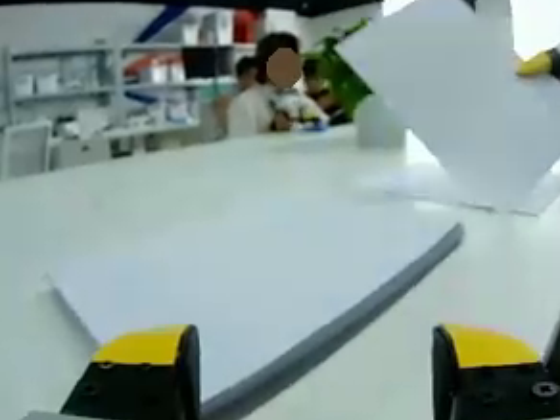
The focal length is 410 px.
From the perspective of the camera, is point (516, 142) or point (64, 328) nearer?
point (64, 328)

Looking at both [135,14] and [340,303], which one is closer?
[340,303]

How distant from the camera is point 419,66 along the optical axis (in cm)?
48.8

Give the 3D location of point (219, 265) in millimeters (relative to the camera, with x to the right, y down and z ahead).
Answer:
(-47, 43, 310)

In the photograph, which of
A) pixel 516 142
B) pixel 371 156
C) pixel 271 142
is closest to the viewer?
pixel 516 142

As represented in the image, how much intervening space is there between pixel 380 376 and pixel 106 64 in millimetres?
5697

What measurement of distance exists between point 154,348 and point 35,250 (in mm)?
378

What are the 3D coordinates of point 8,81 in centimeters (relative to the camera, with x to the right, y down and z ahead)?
(-342.6, -145.6, 405.0)

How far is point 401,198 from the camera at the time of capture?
1.662 ft

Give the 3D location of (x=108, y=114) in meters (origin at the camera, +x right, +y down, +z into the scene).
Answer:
(-2.247, -1.181, 4.837)

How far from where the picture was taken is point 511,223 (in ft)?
1.196

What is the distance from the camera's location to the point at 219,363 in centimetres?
18.6

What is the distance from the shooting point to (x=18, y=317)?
0.251 metres

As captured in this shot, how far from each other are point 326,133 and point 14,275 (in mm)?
1240

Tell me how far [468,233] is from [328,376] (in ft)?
0.767

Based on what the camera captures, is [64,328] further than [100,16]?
No

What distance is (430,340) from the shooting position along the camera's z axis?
20.9 centimetres

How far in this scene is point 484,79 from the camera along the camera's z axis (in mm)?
457

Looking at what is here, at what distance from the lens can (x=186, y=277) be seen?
0.290 metres

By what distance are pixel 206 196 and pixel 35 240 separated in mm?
269

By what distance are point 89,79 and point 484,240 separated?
5.547 metres

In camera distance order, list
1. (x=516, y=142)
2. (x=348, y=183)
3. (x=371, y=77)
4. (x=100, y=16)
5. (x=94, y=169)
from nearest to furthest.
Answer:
(x=516, y=142) < (x=371, y=77) < (x=348, y=183) < (x=94, y=169) < (x=100, y=16)

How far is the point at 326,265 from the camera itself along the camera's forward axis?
0.290 m
